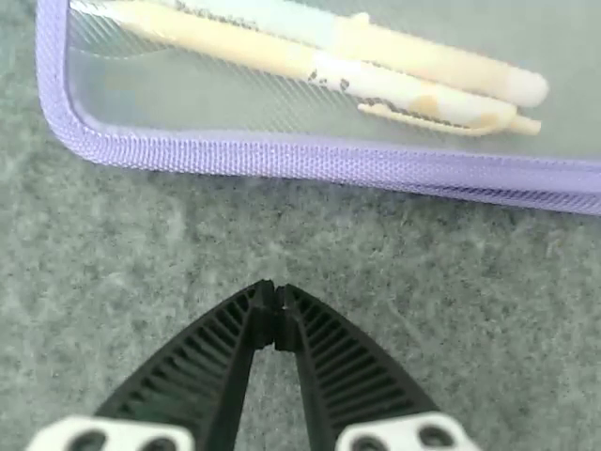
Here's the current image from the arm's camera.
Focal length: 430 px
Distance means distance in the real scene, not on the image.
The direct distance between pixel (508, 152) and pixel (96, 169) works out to 13.7 cm.
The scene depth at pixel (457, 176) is 13.2 cm.
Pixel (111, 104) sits 14.4 cm from the camera.
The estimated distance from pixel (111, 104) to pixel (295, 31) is 6.6 cm.
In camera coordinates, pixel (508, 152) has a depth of 14.2 cm.
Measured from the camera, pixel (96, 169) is 14.3 cm away.
